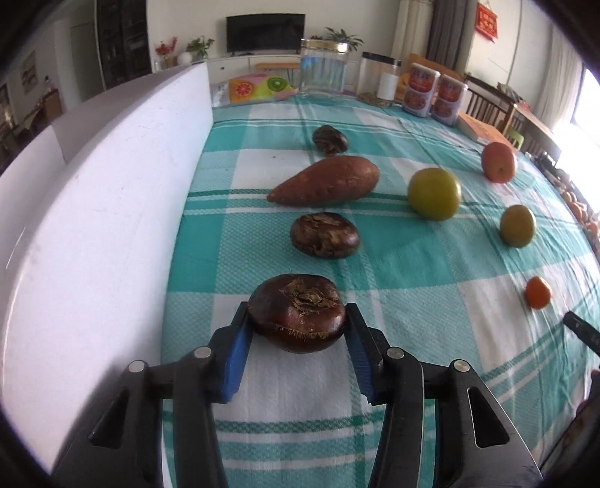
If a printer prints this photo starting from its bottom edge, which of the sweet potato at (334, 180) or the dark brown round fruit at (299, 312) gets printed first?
the dark brown round fruit

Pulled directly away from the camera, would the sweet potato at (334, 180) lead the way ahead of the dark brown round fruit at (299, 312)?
yes

